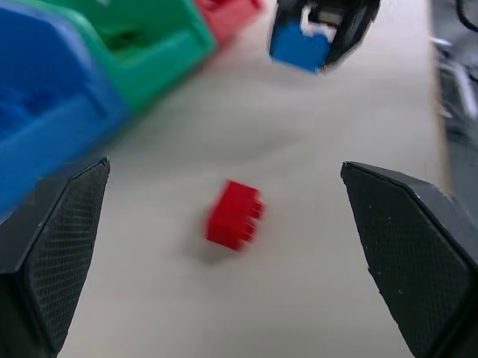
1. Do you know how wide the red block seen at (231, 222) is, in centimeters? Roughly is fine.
Just about 2 cm.
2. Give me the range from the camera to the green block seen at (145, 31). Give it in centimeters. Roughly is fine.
Somewhere near 33 cm.
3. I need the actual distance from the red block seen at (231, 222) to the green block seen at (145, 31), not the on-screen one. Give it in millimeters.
Roughly 223 mm in a straight line.
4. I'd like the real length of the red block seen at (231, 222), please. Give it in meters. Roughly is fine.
That's around 0.03 m.
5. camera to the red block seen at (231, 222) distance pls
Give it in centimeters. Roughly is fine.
I'd say 18 cm.
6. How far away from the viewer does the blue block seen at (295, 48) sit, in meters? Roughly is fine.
It's about 0.24 m away.
